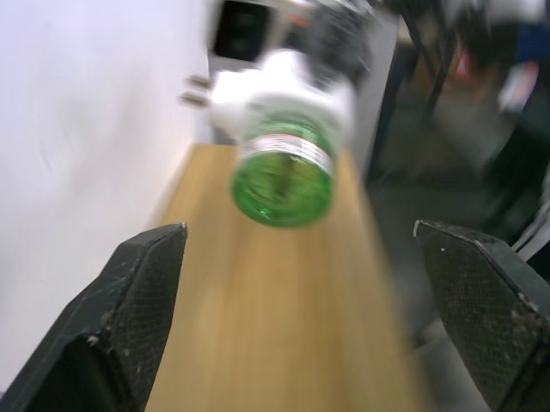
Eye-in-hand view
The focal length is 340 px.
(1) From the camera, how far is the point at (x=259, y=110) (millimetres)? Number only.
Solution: 166
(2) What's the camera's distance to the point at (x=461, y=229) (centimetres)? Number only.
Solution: 9.2
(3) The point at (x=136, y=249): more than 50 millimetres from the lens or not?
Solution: yes
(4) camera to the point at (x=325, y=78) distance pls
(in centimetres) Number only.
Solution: 17.4
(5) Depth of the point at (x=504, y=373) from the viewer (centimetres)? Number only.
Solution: 6.6
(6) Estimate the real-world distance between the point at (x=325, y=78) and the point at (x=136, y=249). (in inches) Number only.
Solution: 5.4
